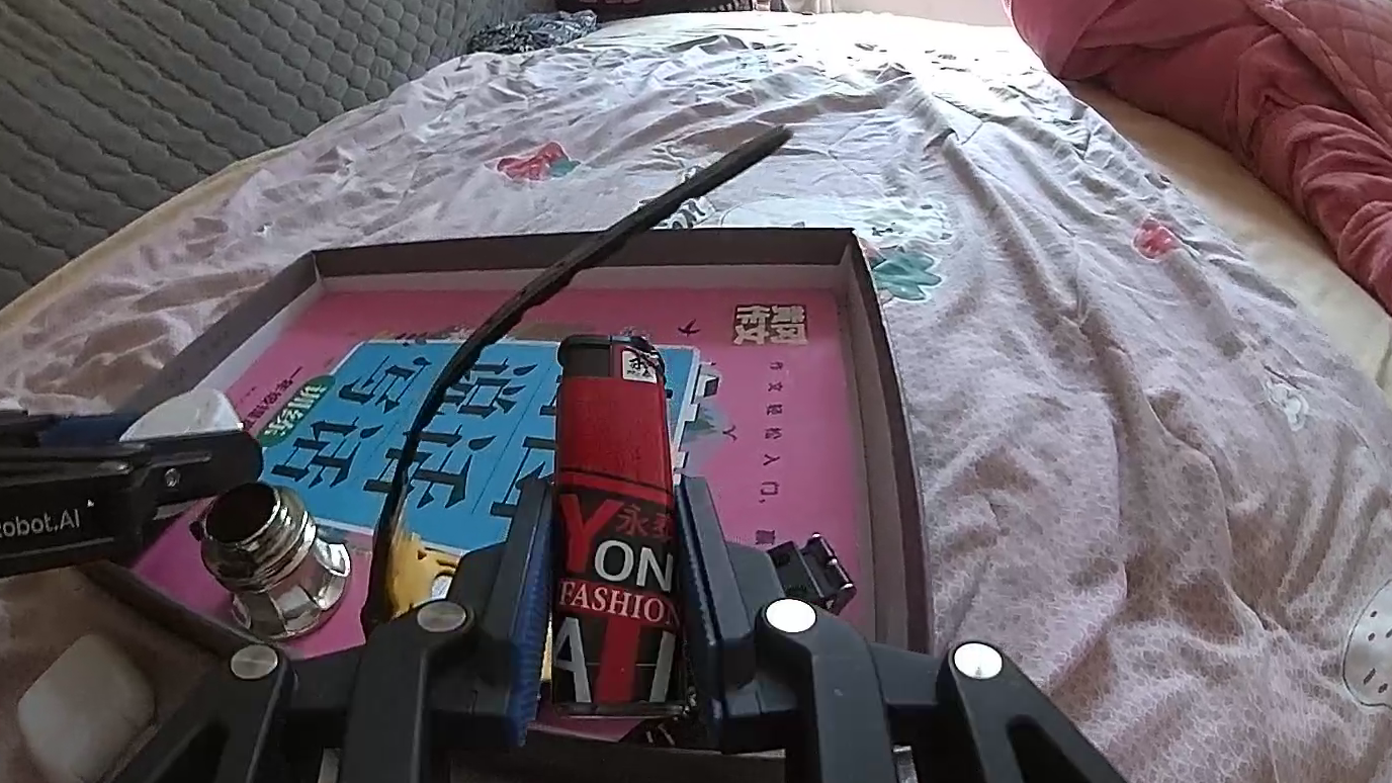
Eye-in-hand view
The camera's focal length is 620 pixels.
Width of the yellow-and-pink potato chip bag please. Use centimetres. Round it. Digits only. Not in view.
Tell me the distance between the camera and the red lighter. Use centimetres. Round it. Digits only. 11
